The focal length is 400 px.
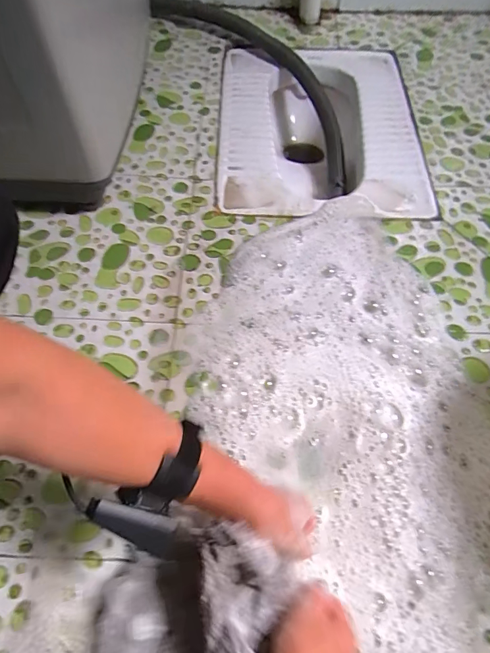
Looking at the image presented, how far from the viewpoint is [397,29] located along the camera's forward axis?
98.7 centimetres

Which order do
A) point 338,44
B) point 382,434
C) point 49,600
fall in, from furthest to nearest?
point 338,44 > point 382,434 > point 49,600

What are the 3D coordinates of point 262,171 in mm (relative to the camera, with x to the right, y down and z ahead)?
(33, -289, 741)

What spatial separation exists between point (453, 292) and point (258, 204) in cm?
35.0

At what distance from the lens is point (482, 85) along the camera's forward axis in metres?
0.871

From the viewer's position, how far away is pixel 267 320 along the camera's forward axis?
58.0cm

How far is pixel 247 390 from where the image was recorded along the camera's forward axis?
0.522 metres

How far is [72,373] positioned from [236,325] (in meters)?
0.327

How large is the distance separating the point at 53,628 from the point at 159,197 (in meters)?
0.611

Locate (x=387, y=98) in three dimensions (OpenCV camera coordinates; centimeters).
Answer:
(30.4, -48.7, 84.6)

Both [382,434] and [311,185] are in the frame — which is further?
[311,185]

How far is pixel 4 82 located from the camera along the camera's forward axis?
46.7 centimetres

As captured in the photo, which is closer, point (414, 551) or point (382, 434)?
point (414, 551)

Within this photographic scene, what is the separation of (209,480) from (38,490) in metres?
0.263

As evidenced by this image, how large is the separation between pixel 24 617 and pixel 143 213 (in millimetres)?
562

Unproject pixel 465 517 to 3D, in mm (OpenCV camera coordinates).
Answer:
(252, 219, 454)

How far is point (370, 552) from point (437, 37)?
1.152m

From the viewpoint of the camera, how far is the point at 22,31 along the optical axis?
415mm

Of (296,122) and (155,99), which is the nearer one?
(155,99)

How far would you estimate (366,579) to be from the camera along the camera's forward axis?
42.6 centimetres

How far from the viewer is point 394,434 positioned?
49.9 cm

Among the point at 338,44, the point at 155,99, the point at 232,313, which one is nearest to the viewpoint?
the point at 232,313

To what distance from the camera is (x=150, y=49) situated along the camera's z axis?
893 millimetres
